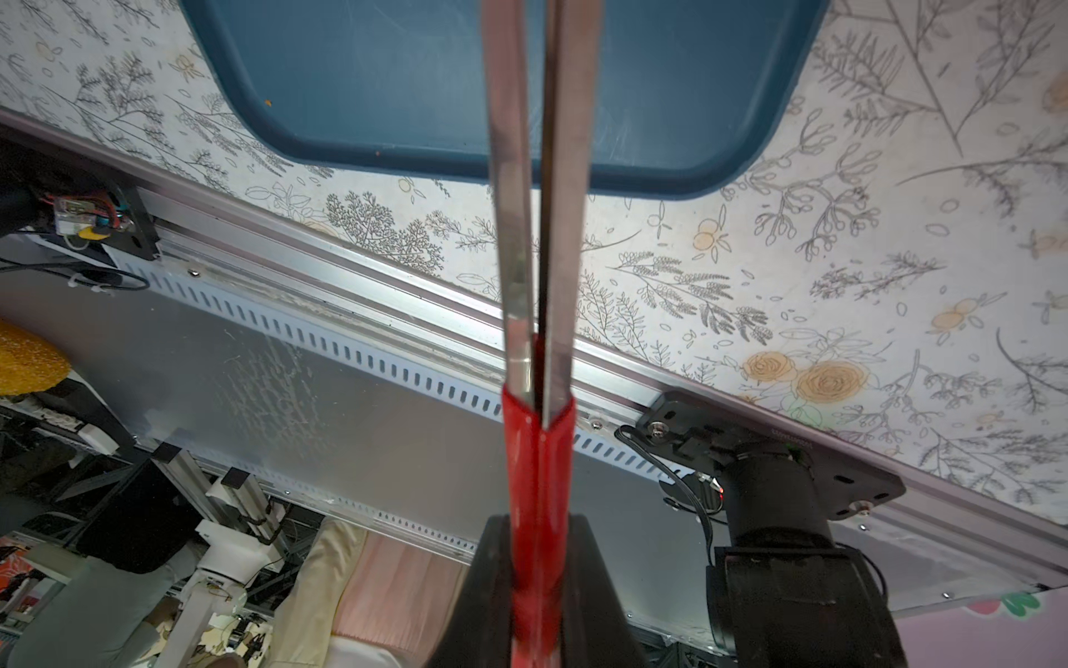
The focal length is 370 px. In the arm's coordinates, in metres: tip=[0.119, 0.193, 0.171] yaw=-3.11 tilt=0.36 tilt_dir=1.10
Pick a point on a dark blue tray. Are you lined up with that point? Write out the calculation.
Dark blue tray: at (354, 82)
Spot straight below the gripper: (528, 544)
Offset right in the picture ≈ -0.119 m
Offset up in the picture ≈ 0.055 m
Picture right, in the arm's axes = (cos(yaw), sin(yaw)) = (cos(-3.11), sin(-3.11)) = (-1.000, -0.032)
Picture up, in the arm's axes = (-sin(yaw), cos(yaw)) = (0.032, -1.000)
Move = offset right * picture right + offset up * picture up = -0.119 * (-1.000, -0.032) + 0.055 * (0.032, -1.000) = (0.121, -0.051) m
New position = tip + move = (0.119, 0.193) + (0.121, -0.051) = (0.240, 0.142) m
Distance to move = sqrt(0.121^2 + (-0.051)^2) = 0.131 m
Lined up (within 0.02 m)? 0.131 >= 0.02, so no
